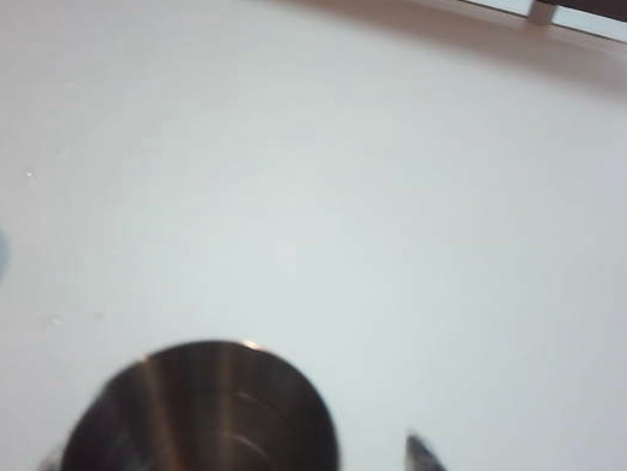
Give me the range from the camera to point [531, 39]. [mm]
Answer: roughly 480 millimetres
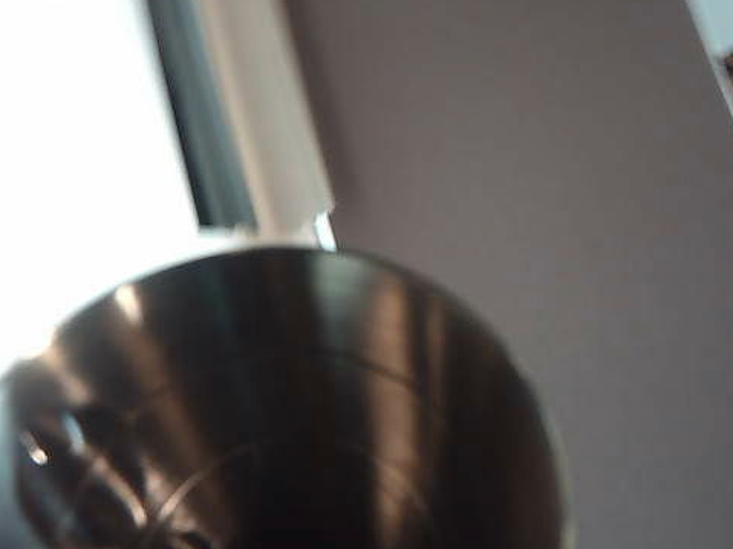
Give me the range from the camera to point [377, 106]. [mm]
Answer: roughly 559 millimetres
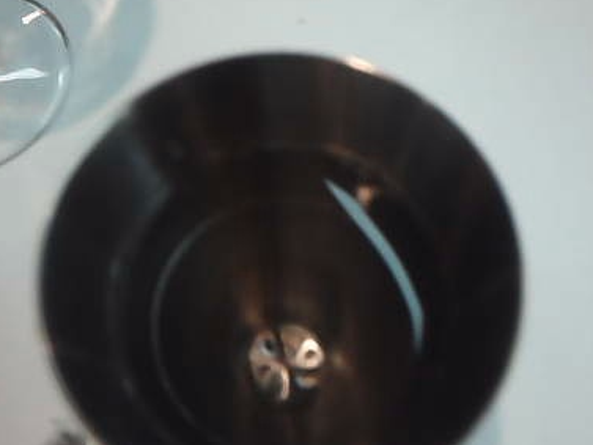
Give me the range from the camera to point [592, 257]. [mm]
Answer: roughly 192 millimetres
